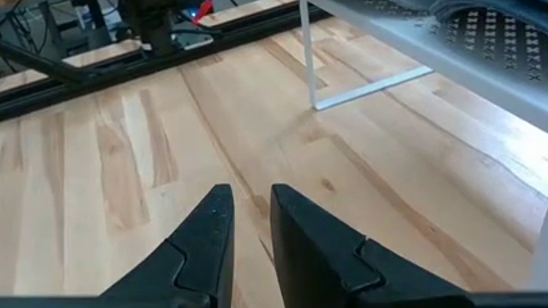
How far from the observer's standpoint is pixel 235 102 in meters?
0.573

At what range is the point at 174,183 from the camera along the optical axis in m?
0.460

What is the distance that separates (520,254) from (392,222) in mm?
93

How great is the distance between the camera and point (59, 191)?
46.9cm

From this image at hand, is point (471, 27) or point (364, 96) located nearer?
point (471, 27)

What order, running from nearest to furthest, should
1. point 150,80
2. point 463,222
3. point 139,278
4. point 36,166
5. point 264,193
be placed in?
point 139,278
point 463,222
point 264,193
point 36,166
point 150,80

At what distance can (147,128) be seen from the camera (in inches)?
21.73

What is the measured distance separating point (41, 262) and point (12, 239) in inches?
2.25

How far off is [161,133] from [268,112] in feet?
0.455

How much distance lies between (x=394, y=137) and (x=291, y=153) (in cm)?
11.0

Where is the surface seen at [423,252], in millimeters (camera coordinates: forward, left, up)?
(361, -117, -78)

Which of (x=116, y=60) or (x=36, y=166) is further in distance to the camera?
(x=116, y=60)

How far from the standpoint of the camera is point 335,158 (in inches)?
18.21

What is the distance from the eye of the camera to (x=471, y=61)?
274mm

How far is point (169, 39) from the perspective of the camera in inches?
26.45

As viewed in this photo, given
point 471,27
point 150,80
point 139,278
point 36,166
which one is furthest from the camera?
point 150,80

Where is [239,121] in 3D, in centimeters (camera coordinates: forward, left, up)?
(53.7, 4.4, 4.1)

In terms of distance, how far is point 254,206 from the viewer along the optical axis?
16.61 inches

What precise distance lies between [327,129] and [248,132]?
91 mm

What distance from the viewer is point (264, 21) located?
739 mm

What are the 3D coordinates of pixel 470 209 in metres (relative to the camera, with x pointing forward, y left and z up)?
(0.392, -0.165, -0.046)

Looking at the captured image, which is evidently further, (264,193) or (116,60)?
(116,60)

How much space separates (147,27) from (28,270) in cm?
41.0
